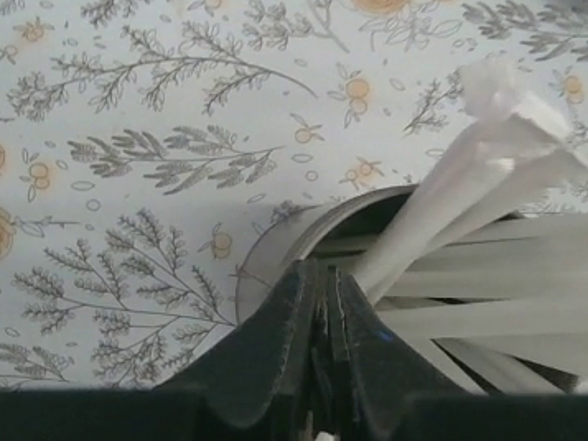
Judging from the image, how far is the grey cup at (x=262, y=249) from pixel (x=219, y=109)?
0.080 m

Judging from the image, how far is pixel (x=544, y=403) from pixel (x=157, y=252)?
0.325 m

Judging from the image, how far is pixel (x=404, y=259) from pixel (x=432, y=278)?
0.019 m

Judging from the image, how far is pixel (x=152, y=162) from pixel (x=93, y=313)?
0.084 m

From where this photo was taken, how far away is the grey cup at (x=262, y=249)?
0.354 m

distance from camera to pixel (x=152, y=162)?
0.347 m

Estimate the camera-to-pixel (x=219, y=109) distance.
0.354 m

